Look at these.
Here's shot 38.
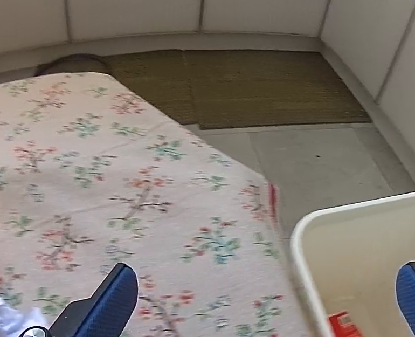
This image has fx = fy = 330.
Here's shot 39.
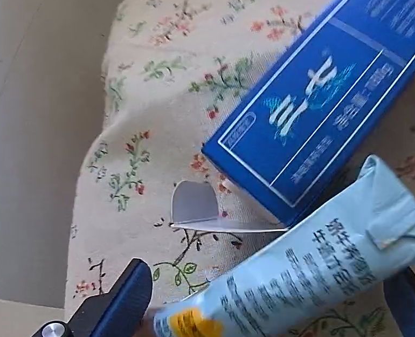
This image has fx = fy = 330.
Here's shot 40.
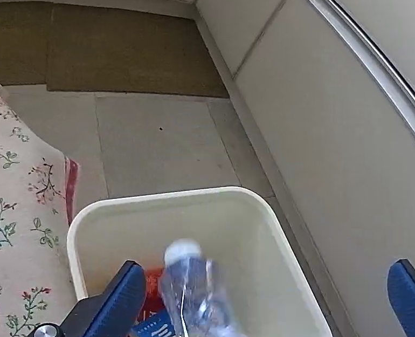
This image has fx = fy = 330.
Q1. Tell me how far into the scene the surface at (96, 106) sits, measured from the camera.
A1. about 717 millimetres

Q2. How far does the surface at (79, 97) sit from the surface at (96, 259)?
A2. about 496 millimetres

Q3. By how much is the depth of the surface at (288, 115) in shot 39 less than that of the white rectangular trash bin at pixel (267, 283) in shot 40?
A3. 271 millimetres

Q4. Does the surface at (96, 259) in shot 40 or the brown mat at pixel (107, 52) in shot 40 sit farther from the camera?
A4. the brown mat at pixel (107, 52) in shot 40

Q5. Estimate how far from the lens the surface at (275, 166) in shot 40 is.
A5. about 732 millimetres

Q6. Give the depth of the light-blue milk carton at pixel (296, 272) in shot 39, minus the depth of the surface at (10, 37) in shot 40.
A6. -642 millimetres

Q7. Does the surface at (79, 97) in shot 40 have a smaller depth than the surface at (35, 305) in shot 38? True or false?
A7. false

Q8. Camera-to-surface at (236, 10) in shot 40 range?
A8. about 800 millimetres

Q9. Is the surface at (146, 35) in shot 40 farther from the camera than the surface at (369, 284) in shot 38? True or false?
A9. true

